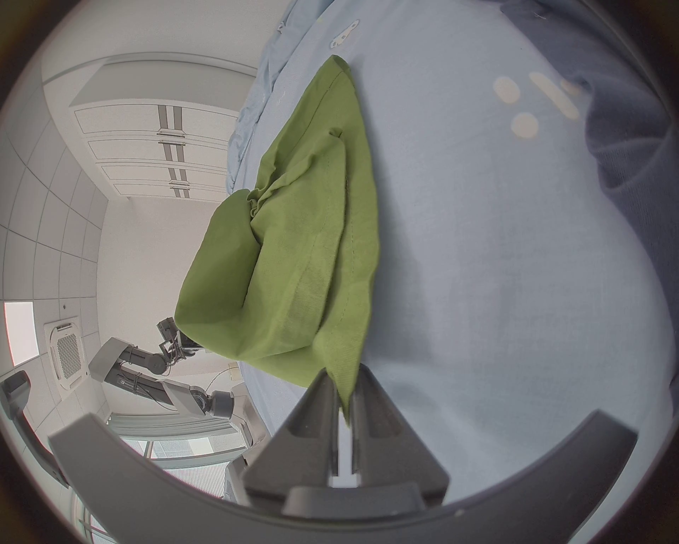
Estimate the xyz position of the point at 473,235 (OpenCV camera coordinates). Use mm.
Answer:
(47, -13, 54)

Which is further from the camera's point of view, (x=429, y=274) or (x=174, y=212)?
(x=174, y=212)

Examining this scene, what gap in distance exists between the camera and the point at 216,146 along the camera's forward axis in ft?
3.828

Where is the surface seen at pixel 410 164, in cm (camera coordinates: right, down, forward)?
(3.2, -4.8, 7.1)

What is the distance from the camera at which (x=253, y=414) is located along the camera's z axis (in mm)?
369

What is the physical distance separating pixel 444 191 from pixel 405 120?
1.83 inches

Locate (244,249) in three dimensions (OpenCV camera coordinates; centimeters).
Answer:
(-10.9, -2.6, 19.8)

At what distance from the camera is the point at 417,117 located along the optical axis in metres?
0.067

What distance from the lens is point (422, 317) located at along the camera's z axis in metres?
0.069

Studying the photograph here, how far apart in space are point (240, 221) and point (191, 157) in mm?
1830

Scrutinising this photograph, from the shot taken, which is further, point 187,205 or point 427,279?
point 187,205

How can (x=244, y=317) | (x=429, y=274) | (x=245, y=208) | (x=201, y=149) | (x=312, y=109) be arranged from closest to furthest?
(x=429, y=274), (x=312, y=109), (x=244, y=317), (x=245, y=208), (x=201, y=149)

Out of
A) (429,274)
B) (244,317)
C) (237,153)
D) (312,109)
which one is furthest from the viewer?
(237,153)

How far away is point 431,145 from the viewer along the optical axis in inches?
2.50

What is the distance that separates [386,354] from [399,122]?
11.6 cm

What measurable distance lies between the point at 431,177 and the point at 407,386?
0.091 metres

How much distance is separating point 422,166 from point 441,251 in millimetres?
37

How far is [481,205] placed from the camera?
2.00 inches

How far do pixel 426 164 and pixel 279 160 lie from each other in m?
0.173

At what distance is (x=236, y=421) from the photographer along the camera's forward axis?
1.294 feet

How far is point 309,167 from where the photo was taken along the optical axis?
126 millimetres

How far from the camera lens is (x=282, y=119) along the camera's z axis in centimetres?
25.3
